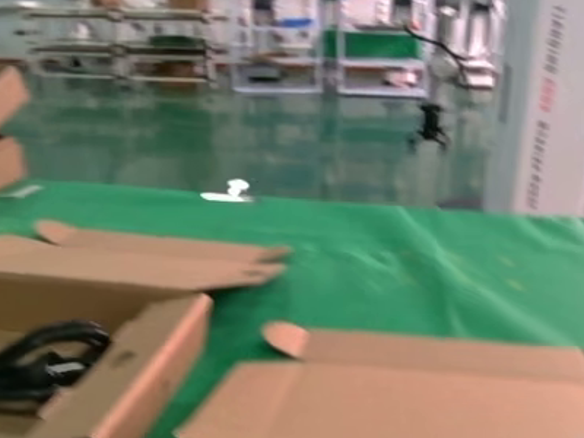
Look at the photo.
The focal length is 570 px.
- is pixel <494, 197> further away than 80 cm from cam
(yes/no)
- yes
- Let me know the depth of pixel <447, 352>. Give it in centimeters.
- about 47.6 cm
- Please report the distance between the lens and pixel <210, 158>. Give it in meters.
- about 3.666 m
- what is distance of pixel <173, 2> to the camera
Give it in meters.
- about 5.705 m
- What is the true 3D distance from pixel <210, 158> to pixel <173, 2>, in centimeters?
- about 273.9 cm
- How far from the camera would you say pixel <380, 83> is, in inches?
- about 204.3 in
